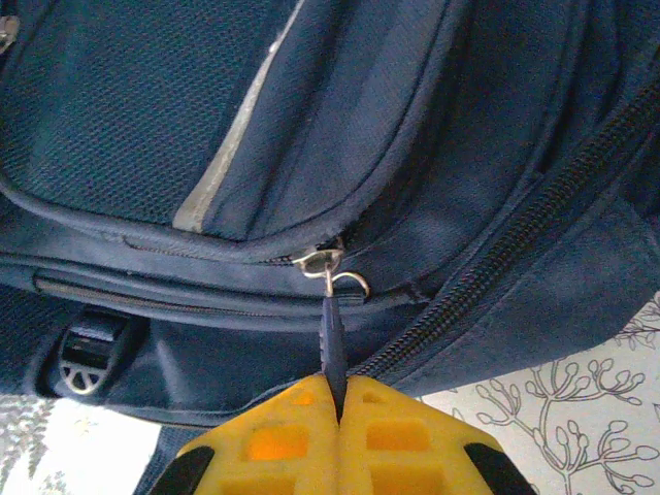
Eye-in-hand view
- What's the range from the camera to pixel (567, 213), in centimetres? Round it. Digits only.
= 11
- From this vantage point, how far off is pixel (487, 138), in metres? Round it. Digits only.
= 0.12
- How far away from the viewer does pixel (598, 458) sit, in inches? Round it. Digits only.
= 5
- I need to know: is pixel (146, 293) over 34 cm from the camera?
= No.
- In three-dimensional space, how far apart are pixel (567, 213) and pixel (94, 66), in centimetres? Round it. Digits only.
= 15
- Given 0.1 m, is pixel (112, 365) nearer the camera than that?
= No.
